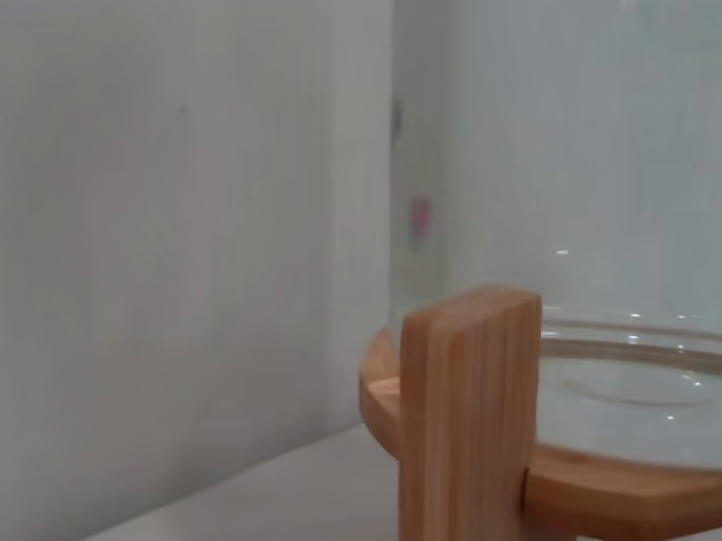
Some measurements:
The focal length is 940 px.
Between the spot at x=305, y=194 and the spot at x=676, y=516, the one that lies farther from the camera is the spot at x=305, y=194.
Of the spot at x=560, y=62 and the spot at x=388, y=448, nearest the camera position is the spot at x=560, y=62.
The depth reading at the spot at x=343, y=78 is 17.4 in.
